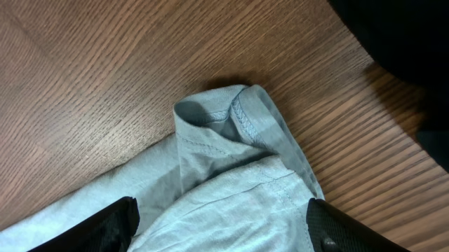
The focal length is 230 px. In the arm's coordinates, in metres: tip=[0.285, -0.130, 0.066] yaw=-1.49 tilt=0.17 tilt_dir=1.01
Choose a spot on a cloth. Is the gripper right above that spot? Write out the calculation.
Cloth: at (222, 184)
Where the gripper would land: (235, 144)
Offset right in the picture ≈ -0.010 m
Offset up in the picture ≈ -0.032 m
Picture right, in the arm's axes = (cos(yaw), sin(yaw)) = (cos(-1.49), sin(-1.49)) = (0.081, -0.997)
Picture up, in the arm's axes = (-sin(yaw), cos(yaw)) = (0.997, 0.081)
Move = offset right · picture right + offset up · picture up = -0.010 · (0.081, -0.997) + (-0.032) · (0.997, 0.081) = (-0.033, 0.007) m
Target = tip + move = (0.285, -0.130) + (-0.033, 0.007) = (0.252, -0.123) m
Distance to move = √((-0.033)² + 0.007²) = 0.034 m
Lined up (within 0.02 m)? 0.034 ≥ 0.02, so no
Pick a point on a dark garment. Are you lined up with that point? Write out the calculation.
Dark garment: at (400, 27)
Where the gripper would land: (235, 144)
Offset right in the picture ≈ 0.088 m
Offset up in the picture ≈ 0.076 m
Picture right, in the arm's axes = (cos(yaw), sin(yaw)) = (cos(-1.49), sin(-1.49)) = (0.081, -0.997)
Picture up, in the arm's axes = (-sin(yaw), cos(yaw)) = (0.997, 0.081)
Move = offset right · picture right + offset up · picture up = 0.088 · (0.081, -0.997) + 0.076 · (0.997, 0.081) = (0.083, -0.082) m
Target = tip + move = (0.285, -0.130) + (0.083, -0.082) = (0.368, -0.212) m
Distance to move = √(0.083² + (-0.082)²) = 0.117 m
Lined up (within 0.02 m)? 0.117 ≥ 0.02, so no
